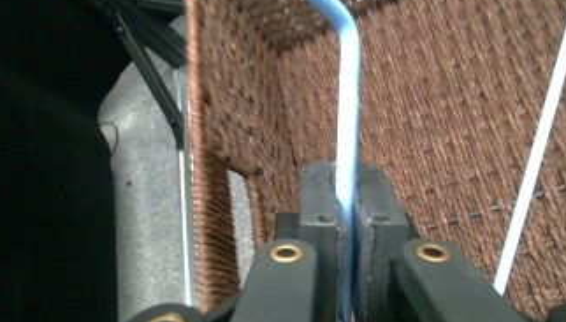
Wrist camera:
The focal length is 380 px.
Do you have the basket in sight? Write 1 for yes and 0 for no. 1
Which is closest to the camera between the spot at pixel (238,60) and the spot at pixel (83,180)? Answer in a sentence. When the spot at pixel (238,60) and the spot at pixel (83,180) are compared by distance to the camera, the closer is the spot at pixel (238,60).
